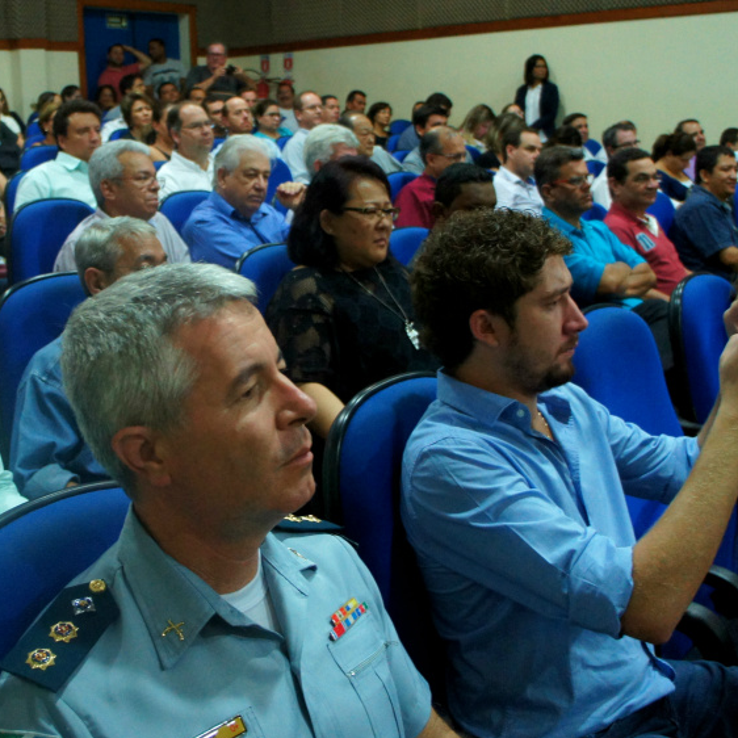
Camera distance of the woman with eyeglasses near [346, 293]? A rough figure will do. Say it as you would aloud. Answer: eight feet
How far off is the necklace from whoever took this picture? A rough figure will do. Say it as you would aloud. Answer: eight feet
Report the point-to-point distance between pixel [420, 637] and the woman with eyeglasses near [346, 293]. A rough figure will do. Say it as you would aloud. Answer: three feet
I need to know if pixel [420, 637] is closer than 10 feet to the camera. Write 1 for yes and 0 for no. Answer: 1
